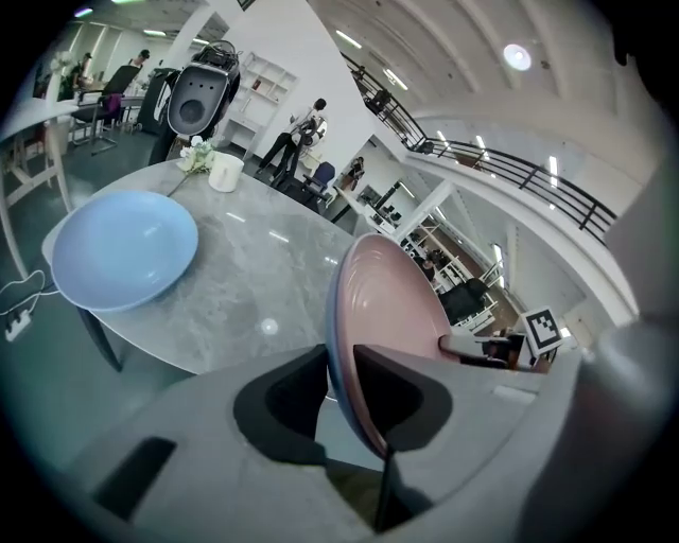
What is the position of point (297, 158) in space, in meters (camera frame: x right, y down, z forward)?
(-0.359, -0.933, 1.210)

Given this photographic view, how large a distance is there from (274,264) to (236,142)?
4.026 meters

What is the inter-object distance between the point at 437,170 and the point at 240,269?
15.848 feet

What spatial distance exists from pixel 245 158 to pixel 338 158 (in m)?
2.004

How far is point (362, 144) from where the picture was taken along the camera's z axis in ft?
10.314

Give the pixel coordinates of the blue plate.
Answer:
(125,247)

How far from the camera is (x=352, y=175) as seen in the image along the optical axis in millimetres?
5211

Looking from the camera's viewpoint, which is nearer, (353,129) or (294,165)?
(294,165)

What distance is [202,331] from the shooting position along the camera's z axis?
17.3 cm

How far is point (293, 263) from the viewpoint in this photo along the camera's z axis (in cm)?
39.6

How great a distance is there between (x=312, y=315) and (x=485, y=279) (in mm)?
2874

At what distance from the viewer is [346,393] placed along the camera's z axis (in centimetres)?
8.0

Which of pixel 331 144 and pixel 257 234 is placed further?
pixel 331 144

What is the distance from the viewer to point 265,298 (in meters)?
0.279

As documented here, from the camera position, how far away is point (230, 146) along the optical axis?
2585mm

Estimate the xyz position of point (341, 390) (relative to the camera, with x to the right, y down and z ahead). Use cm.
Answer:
(0.1, 7.0, 7.7)

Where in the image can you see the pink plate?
(399, 309)

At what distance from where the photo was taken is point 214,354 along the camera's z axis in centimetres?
16.6

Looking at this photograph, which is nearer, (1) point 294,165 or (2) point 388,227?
(1) point 294,165
